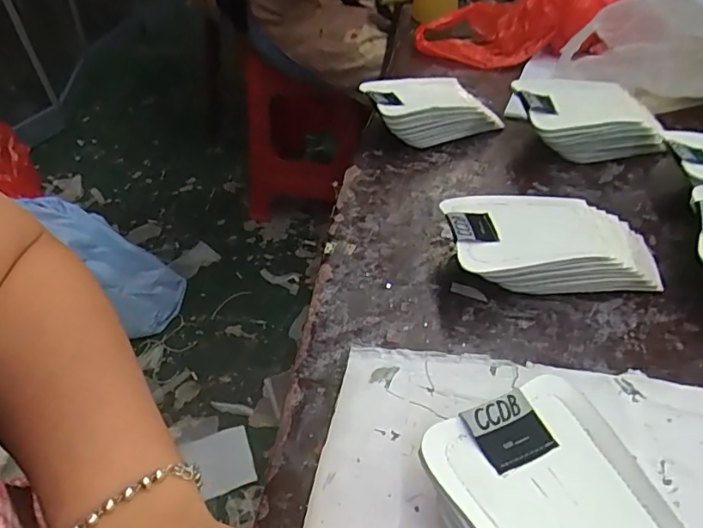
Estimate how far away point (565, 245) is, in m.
0.37
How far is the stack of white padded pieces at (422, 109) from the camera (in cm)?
55.1
